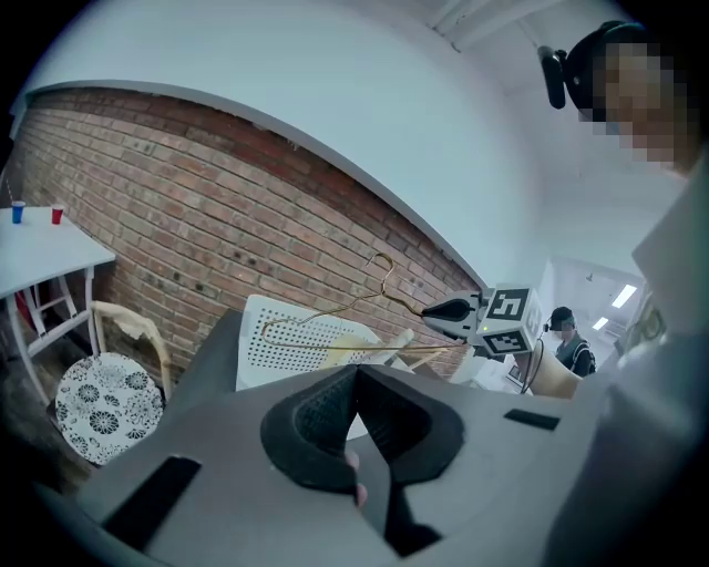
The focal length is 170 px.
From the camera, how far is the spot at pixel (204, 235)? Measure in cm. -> Depth: 47.7 cm.
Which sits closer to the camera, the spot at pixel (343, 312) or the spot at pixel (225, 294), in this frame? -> Should be the spot at pixel (225, 294).
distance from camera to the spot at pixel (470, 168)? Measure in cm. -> The depth is 66.7 cm.
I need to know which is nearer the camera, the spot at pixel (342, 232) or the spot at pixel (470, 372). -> That's the spot at pixel (342, 232).
